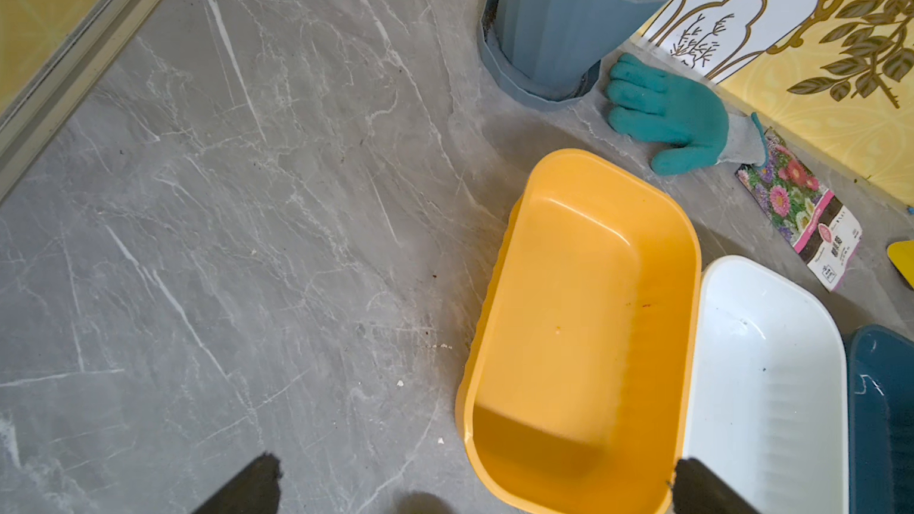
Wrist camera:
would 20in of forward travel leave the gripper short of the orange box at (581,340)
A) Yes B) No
B
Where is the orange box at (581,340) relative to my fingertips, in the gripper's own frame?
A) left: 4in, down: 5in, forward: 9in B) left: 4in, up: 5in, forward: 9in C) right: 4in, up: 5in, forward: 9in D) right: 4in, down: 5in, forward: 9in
D
